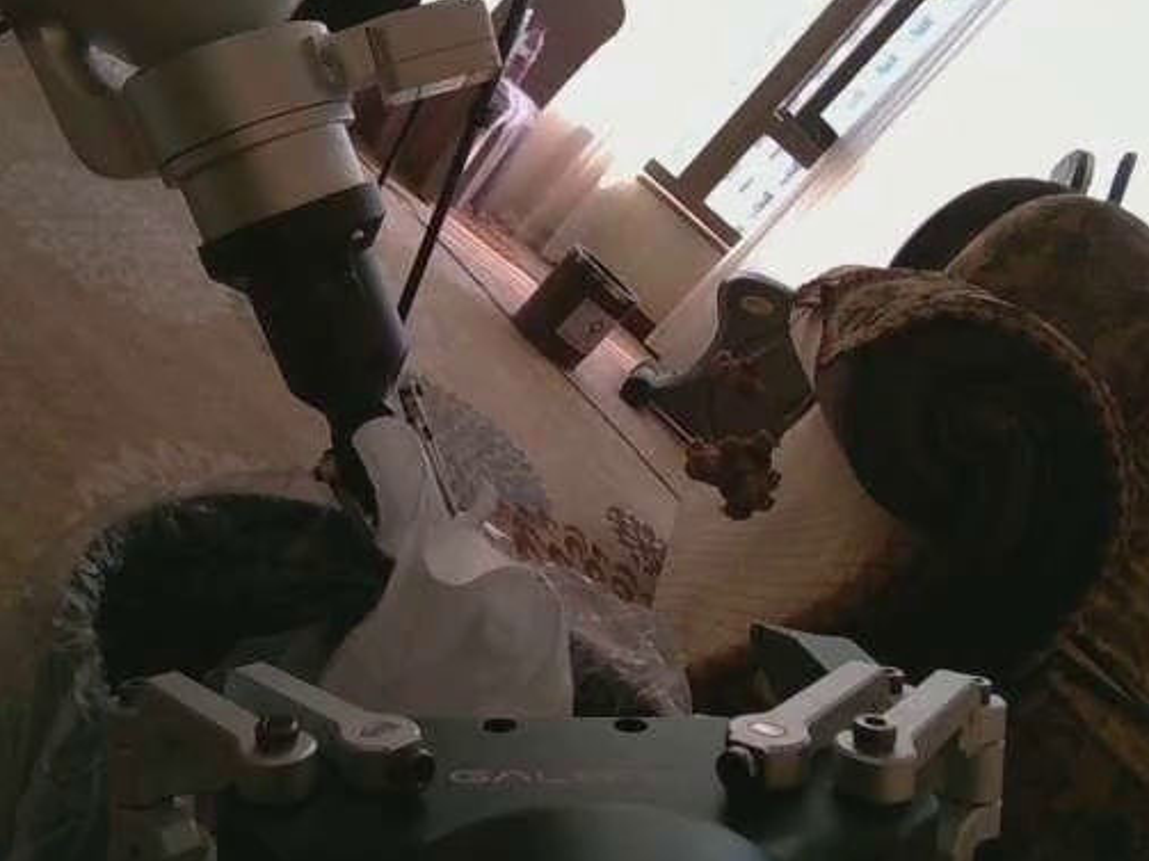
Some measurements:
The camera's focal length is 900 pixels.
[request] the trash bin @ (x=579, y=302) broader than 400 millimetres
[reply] no
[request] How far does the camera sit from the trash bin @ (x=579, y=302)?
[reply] Maybe 2306 millimetres.
